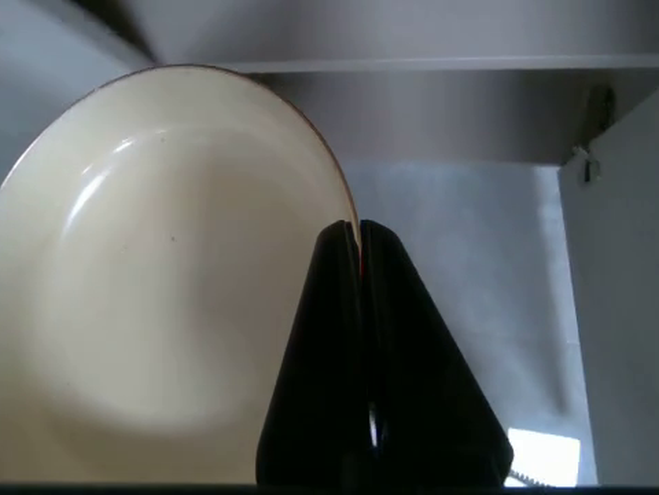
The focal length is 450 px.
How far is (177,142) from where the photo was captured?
17.7cm

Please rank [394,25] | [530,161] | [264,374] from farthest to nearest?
[530,161] → [394,25] → [264,374]

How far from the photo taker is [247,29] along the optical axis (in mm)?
397

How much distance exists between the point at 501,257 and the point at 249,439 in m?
0.659

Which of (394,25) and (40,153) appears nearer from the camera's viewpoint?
(40,153)

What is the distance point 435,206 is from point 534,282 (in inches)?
7.75

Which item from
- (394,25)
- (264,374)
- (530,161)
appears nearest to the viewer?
(264,374)

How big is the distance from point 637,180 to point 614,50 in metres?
0.097

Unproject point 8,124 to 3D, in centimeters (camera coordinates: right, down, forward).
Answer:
(-40.1, -15.4, 55.6)

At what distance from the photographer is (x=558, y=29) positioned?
334 mm

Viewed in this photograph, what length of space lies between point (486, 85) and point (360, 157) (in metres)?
0.194

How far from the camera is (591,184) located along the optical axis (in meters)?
0.445

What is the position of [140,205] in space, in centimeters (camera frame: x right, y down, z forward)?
(-7.6, -1.7, 18.0)

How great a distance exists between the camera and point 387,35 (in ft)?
1.209

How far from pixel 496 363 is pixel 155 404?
67.3 centimetres

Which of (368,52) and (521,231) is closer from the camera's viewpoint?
(368,52)

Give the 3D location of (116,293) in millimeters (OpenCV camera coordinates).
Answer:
(-84, 18, 176)

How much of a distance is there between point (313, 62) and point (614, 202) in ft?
0.929

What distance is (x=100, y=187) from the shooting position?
0.595 feet

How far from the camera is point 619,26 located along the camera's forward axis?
1.055 feet

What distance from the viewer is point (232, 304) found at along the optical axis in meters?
0.168

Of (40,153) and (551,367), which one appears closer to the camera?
(40,153)

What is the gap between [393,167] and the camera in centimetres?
77.5
